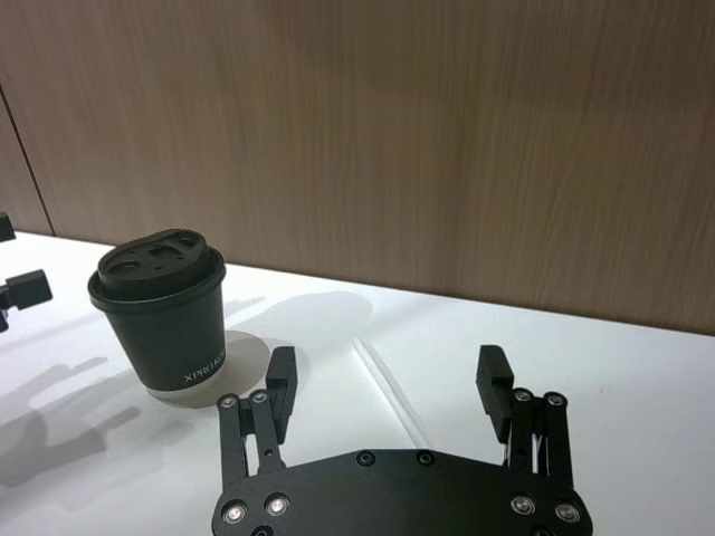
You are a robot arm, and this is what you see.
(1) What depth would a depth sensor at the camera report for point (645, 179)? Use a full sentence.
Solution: Point (645, 179) lies at roughly 35.3 centimetres from the camera.
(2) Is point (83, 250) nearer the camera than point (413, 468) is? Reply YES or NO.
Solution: NO
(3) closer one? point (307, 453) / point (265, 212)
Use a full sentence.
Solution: Depth-wise, of point (307, 453) and point (265, 212), the nearer is point (307, 453).
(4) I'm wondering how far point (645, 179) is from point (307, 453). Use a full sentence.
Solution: The straight-line distance between point (307, 453) and point (645, 179) is 33.6 centimetres.
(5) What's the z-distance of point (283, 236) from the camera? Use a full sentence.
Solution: Relative to the camera, point (283, 236) sits at a depth of 48.7 centimetres.
